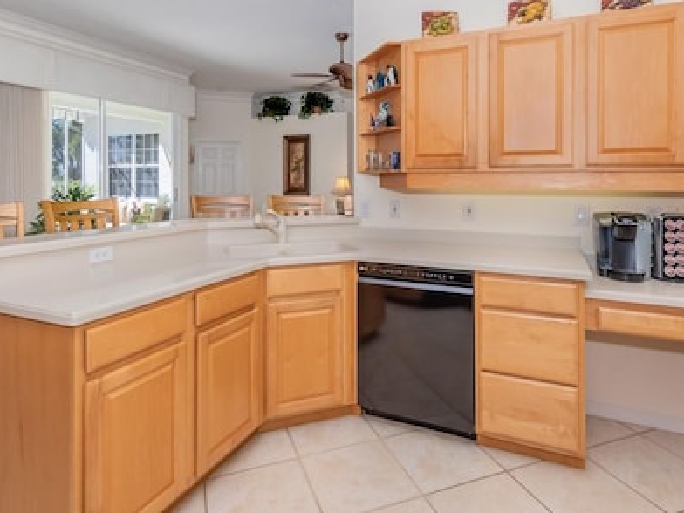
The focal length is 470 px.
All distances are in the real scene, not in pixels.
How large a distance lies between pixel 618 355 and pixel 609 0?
6.01ft

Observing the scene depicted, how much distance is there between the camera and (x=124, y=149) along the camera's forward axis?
6.52 metres

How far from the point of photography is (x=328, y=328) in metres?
2.49

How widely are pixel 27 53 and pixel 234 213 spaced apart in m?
2.97

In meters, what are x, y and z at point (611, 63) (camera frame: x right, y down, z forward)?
(1.24, -0.89, 2.04)

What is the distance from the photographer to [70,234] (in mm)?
2011

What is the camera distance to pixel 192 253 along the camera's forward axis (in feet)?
8.24

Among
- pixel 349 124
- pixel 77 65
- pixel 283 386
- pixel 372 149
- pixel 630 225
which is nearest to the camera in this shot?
pixel 630 225

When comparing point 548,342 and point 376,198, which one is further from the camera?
point 376,198

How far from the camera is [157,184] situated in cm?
685

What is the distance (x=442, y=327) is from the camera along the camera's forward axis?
228 centimetres

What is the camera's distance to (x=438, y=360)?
7.63 ft

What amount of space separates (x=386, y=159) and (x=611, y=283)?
4.72ft

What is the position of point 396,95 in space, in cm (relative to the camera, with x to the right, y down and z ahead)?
(33, -98, 274)

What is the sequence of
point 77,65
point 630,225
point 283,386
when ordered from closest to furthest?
point 630,225 < point 283,386 < point 77,65

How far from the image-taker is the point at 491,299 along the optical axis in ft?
7.06

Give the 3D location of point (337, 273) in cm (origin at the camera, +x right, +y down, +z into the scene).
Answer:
(-2, 8, 246)

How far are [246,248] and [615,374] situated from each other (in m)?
2.11

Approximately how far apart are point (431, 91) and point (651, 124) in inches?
41.6

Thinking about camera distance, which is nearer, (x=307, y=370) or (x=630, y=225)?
(x=630, y=225)

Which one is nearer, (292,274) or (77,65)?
(292,274)

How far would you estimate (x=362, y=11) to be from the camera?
296 cm

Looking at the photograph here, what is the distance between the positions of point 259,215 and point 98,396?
150cm
